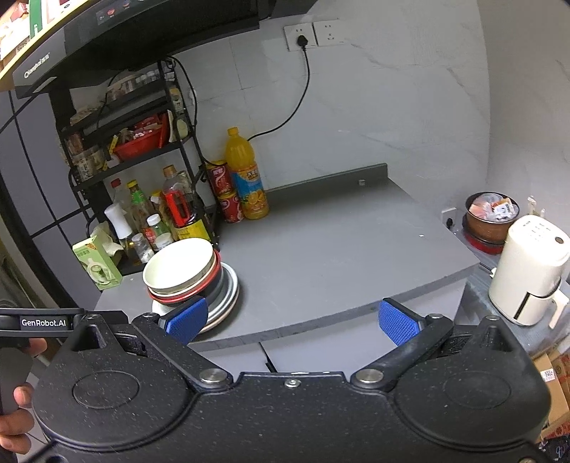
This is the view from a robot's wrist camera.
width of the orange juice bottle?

I'd estimate 0.077 metres.

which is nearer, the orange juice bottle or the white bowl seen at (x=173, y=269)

I'd say the white bowl.

